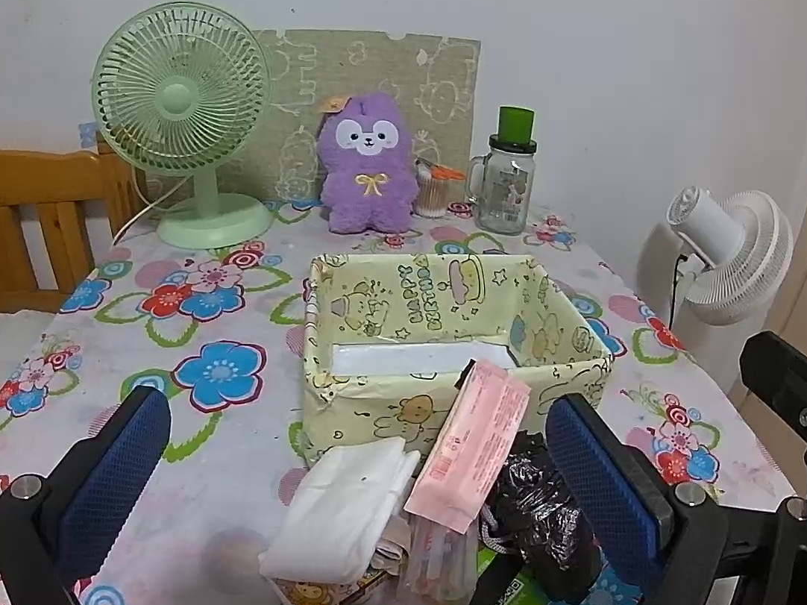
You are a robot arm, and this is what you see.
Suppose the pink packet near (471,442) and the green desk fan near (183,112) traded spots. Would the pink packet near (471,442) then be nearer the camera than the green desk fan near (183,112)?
no
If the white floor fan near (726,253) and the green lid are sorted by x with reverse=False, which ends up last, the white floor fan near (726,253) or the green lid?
the white floor fan
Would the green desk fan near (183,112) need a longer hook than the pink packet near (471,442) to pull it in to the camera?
yes
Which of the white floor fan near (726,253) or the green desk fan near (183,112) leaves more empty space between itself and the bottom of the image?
the green desk fan
